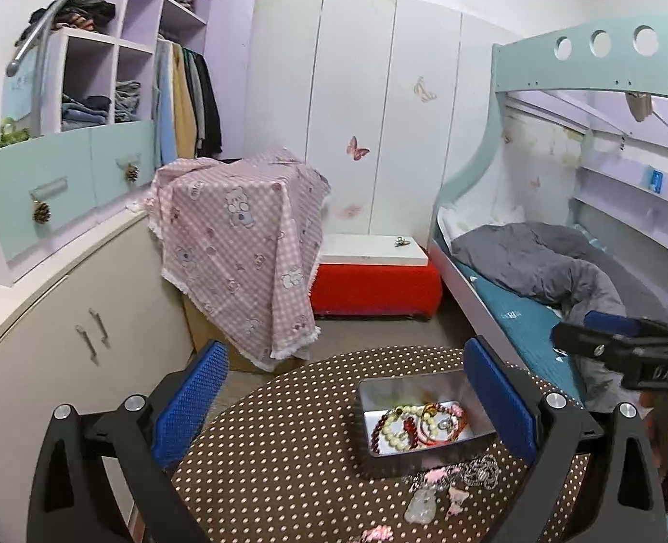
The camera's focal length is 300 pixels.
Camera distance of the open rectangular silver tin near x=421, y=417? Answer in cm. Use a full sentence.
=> The depth of the open rectangular silver tin near x=421, y=417 is 31.3 cm.
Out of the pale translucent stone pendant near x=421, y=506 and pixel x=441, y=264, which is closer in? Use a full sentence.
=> For the pale translucent stone pendant near x=421, y=506 versus pixel x=441, y=264, closer to the camera is the pale translucent stone pendant near x=421, y=506.
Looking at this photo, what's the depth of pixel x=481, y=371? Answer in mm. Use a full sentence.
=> Pixel x=481, y=371 appears at a camera distance of 94 mm.
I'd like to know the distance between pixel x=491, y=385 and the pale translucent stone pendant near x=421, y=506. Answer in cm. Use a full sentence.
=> The direct distance between pixel x=491, y=385 and the pale translucent stone pendant near x=421, y=506 works out to 23.4 cm.
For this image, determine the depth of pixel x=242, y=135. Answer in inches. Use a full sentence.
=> The estimated depth of pixel x=242, y=135 from the camera is 54.7 in.
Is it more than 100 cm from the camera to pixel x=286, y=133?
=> yes
